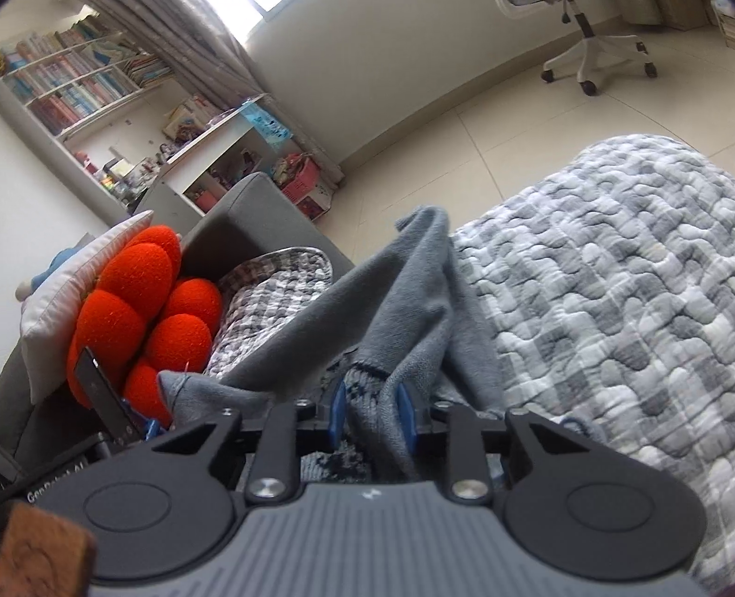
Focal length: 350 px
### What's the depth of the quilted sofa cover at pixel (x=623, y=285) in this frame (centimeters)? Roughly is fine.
The z-distance from the camera to the quilted sofa cover at pixel (x=623, y=285) is 15 cm.

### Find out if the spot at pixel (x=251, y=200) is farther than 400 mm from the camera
yes

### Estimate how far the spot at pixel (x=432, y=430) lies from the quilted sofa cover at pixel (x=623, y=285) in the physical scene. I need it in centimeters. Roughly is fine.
The real-world distance between the quilted sofa cover at pixel (x=623, y=285) and the spot at pixel (x=432, y=430) is approximately 14 cm.

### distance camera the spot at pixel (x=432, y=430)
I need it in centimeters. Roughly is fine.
The spot at pixel (x=432, y=430) has a depth from the camera of 9 cm.

